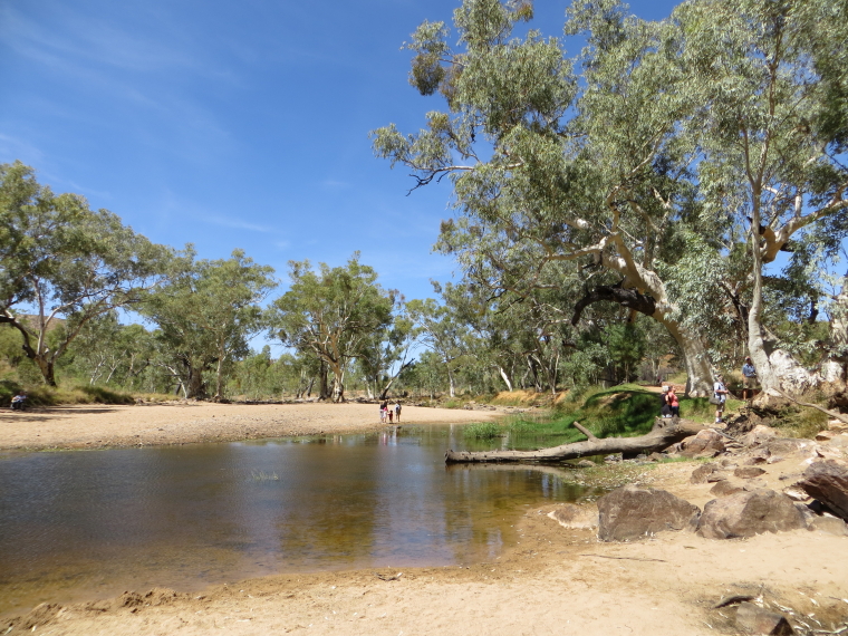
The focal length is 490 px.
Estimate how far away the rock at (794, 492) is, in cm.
676.8
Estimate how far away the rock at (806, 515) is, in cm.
607.2
